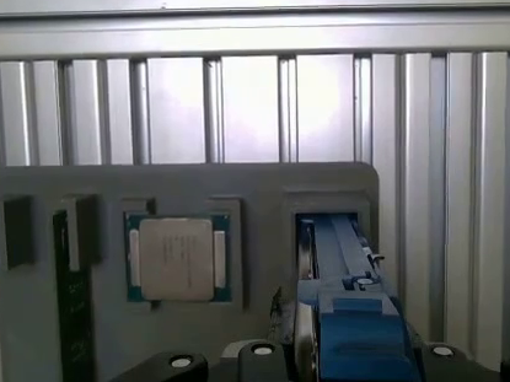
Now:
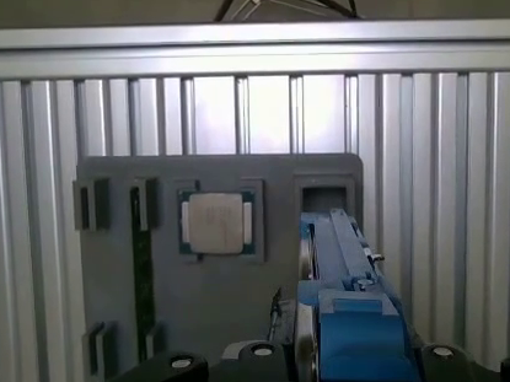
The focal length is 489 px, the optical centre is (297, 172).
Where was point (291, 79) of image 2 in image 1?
[281, 61]
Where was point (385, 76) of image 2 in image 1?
[409, 57]
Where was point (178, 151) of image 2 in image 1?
[128, 160]
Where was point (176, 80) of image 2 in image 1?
[124, 62]
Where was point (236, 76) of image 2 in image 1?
[206, 58]
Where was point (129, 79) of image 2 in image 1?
[60, 61]
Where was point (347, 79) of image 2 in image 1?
[356, 60]
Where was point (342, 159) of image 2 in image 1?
[350, 170]
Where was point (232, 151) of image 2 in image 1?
[201, 160]
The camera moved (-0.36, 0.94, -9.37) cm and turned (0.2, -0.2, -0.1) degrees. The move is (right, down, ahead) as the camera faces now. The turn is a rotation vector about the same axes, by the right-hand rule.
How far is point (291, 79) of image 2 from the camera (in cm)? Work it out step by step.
Same point in image 1: (281, 61)
Lens distortion: small
With the camera's turn undone = (281, 61) rotated by (-0.2, 0.2, 0.1) degrees = (283, 63)
Shift in y = 63 - 79 = -16 px
Pixels from centre = 63 - 172 = -109 px
Depth = (focal length · move down - pixels from centre · move ahead) / shift = (489 · 0.94 - (-109) · (-9.37)) / (-16) = (459.66 - 1021.33) / (-16) = -561.67 / (-16) = 35.1 cm
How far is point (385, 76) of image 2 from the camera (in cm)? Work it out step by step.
Same point in image 1: (409, 57)
Lens distortion: small
With the camera's turn undone = (409, 57) rotated by (-0.2, 0.2, 0.1) degrees = (411, 59)
Shift in x = 411 - 385 = 26 px
Pixels from centre = 411 - 297 = 114 px
Depth = (focal length · move right - pixels from centre · move ahead) / shift = (489 · (-0.36) - 114 · (-9.37)) / 26 = (-176.04 - (-1068.18)) / 26 = 892.14 / 26 = 34.3 cm
